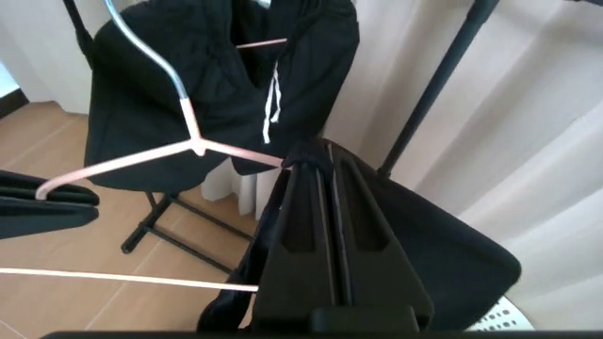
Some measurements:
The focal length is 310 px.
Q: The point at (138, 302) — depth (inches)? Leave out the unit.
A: 45.3
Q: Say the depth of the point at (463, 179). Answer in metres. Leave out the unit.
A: 0.771
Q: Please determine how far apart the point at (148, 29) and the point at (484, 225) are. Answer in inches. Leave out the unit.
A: 36.9
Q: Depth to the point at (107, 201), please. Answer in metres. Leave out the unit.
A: 1.373
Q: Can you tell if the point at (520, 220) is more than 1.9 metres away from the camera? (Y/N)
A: N
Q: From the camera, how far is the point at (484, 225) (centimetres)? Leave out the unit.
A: 87.7
